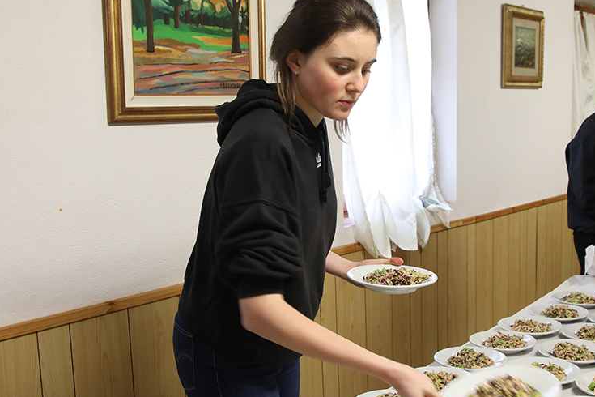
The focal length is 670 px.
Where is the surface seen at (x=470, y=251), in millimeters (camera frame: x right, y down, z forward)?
(987, 302, 3782)

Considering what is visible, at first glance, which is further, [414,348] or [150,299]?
[414,348]

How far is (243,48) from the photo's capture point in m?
2.35

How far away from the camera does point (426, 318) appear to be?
3.46 meters

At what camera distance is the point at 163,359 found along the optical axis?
2184mm

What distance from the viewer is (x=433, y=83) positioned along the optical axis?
3681mm

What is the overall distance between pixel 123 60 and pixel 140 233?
1.73ft

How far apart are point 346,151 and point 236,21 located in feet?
2.87

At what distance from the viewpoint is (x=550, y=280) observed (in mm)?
4706

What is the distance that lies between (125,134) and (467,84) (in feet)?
7.36

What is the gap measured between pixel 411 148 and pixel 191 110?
1.45 meters

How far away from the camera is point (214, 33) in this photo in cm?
226

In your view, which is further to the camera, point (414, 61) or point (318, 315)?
point (414, 61)

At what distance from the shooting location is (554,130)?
467cm

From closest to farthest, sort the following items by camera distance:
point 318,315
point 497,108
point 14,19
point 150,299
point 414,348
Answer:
point 14,19 → point 150,299 → point 318,315 → point 414,348 → point 497,108

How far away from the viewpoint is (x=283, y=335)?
113 centimetres

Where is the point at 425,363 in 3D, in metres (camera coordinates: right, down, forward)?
(0.67, 0.86, 3.48)

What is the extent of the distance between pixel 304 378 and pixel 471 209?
162cm

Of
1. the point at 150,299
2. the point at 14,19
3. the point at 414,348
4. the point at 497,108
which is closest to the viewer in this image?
the point at 14,19

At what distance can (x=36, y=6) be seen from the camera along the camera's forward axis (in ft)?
6.01

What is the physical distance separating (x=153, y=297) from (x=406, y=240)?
1.44 metres

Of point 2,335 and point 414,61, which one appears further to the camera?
point 414,61

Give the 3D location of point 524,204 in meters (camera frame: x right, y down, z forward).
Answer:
(1.49, 0.04, 4.35)
